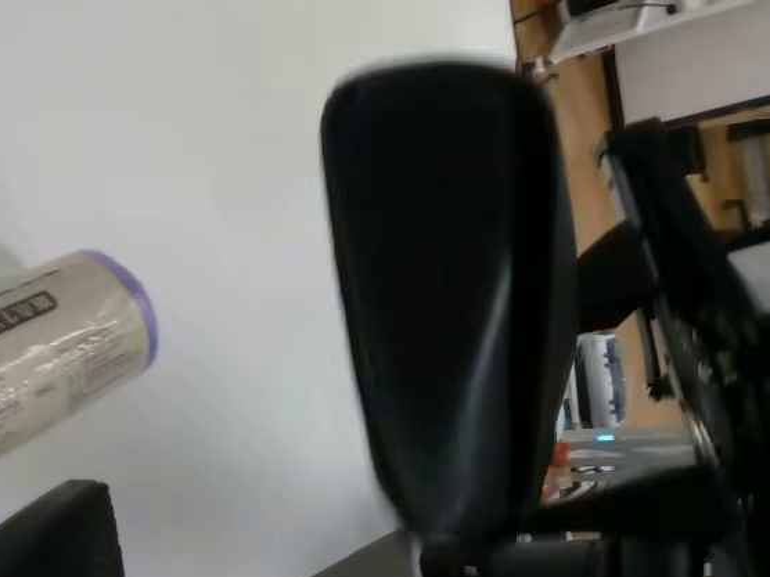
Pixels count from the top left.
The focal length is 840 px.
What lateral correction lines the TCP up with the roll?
left 145 millimeters
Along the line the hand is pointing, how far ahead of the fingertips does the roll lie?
211 millimeters
